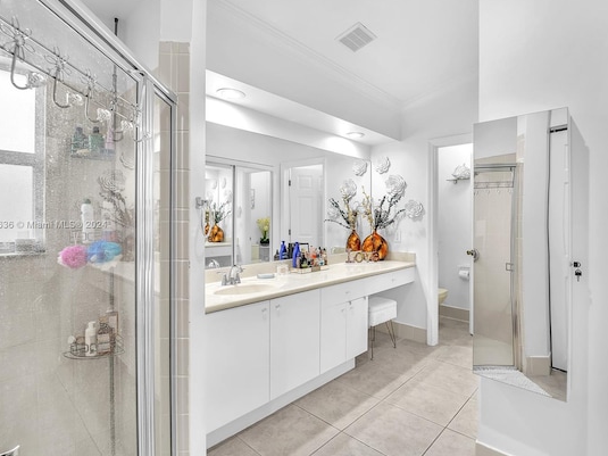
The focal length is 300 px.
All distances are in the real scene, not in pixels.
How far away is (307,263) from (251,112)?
141cm

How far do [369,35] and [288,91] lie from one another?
0.75 meters

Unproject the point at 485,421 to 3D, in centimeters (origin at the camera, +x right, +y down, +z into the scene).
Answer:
(93, 99, 150)

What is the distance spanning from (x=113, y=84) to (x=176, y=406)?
4.27ft

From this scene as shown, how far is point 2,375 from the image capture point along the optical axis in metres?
0.68

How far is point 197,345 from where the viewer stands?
56.0 inches

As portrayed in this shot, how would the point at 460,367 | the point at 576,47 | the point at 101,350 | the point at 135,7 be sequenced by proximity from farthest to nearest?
the point at 460,367 > the point at 135,7 > the point at 576,47 > the point at 101,350

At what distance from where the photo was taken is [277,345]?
78.9 inches

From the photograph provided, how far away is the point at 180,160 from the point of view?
138cm

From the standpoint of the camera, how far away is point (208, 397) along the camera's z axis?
170 cm

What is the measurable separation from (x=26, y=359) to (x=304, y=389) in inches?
76.2

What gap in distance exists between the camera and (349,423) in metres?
1.97

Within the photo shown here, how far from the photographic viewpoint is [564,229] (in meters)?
1.26

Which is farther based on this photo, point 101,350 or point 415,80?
point 415,80

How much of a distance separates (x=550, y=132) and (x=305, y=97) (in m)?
1.69

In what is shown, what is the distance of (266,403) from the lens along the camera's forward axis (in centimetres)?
198

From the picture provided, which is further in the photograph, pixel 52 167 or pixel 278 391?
pixel 278 391

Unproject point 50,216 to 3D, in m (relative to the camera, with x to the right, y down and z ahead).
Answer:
(-0.61, -0.03, 0.78)

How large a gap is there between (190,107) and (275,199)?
1461 mm

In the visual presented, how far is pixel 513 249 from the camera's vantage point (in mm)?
1400

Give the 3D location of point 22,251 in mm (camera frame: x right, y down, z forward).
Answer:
(-620, 52, 722)

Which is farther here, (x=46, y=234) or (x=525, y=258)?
(x=525, y=258)

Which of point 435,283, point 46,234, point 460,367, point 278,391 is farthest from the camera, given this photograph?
point 435,283
